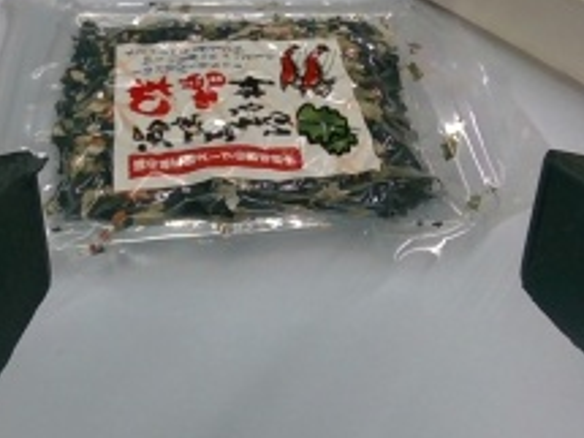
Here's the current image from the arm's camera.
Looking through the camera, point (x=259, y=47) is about 0.314 meters away.
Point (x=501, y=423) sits 0.226 meters from the camera.
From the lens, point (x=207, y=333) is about 0.231 meters away.
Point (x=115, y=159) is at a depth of 0.256 meters.
